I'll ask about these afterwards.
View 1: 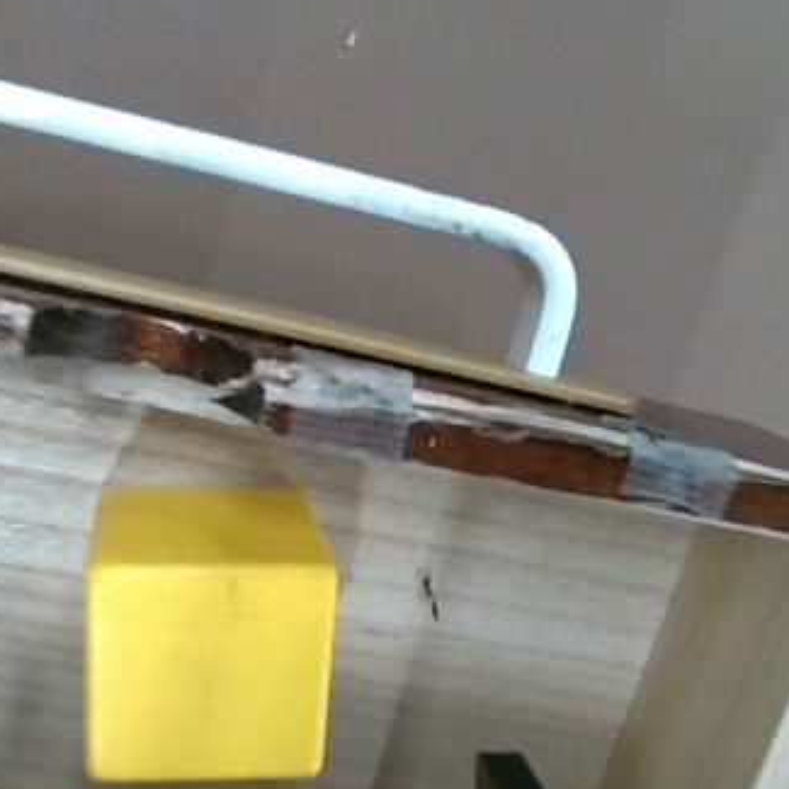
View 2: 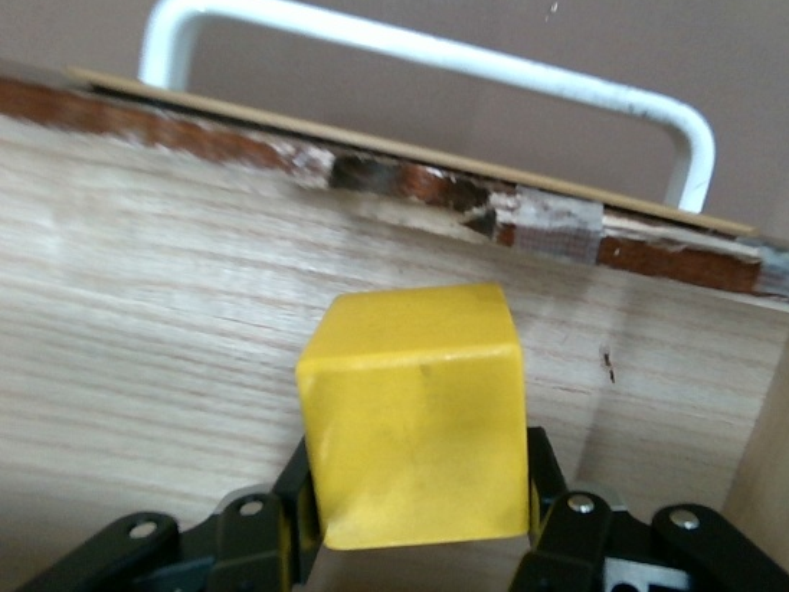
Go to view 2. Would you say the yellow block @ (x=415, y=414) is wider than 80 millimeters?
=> no
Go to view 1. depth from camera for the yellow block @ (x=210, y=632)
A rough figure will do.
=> From where the picture was taken, the yellow block @ (x=210, y=632) is about 175 millimeters away.
